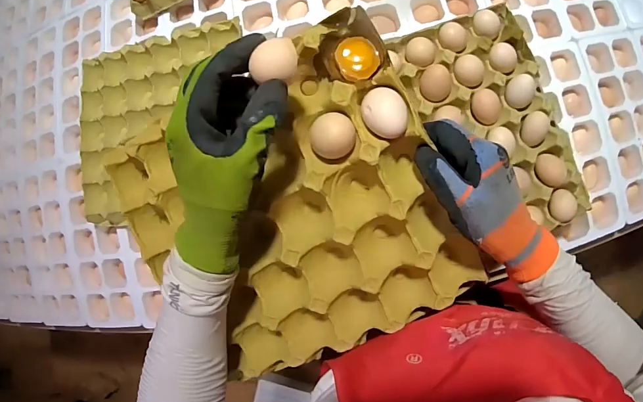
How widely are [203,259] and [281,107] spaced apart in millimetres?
121

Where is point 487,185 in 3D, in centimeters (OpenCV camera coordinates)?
(12.5, -0.9, 28.8)

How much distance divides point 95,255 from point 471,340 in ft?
1.939

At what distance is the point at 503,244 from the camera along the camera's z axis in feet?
0.957

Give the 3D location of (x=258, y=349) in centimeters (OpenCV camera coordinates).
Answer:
(-6.3, 15.4, 38.9)

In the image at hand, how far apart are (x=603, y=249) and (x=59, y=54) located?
1980 millimetres

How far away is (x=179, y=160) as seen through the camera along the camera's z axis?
0.264 m

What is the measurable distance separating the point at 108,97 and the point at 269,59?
42.8 centimetres

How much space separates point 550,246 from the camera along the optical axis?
288mm

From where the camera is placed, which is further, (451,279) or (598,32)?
(598,32)

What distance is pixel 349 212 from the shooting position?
0.341m

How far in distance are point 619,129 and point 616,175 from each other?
8.9cm

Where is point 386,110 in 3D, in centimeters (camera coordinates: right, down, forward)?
(5.0, -7.0, 30.5)

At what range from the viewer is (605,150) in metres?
0.494

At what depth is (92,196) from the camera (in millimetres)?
559

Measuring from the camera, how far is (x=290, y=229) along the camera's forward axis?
355 millimetres

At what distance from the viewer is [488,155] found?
288 mm

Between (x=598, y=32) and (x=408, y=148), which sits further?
(x=598, y=32)

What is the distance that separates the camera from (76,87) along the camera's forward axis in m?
0.628

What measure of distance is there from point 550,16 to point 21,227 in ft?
3.428
